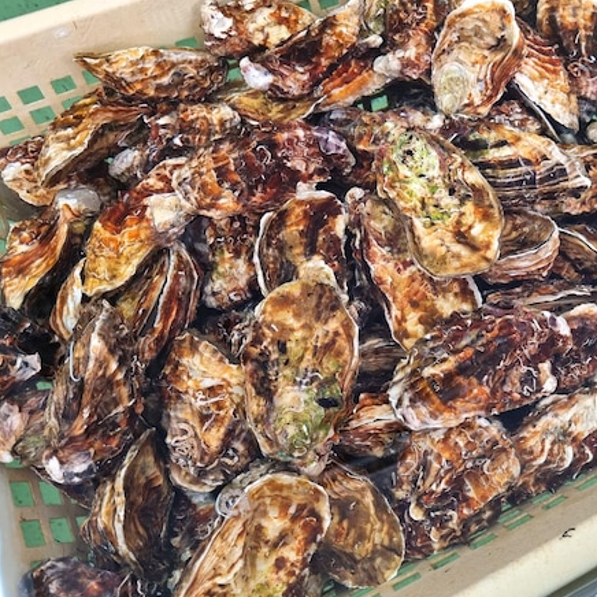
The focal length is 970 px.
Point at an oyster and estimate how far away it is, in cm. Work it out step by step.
Location: (299, 367)
Opposite edges: (290, 460), (312, 260)
Size in pixels = sqrt((312 - 290)^2 + (460 - 260)^2) = 201 px
Physical size ≈ 10.5 cm
Depth = focal length * physical size / size in pixels = 970 * 10.5 / 201 = 50.7 cm
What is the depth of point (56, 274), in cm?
56.4
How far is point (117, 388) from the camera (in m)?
0.502
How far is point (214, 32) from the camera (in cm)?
57.8
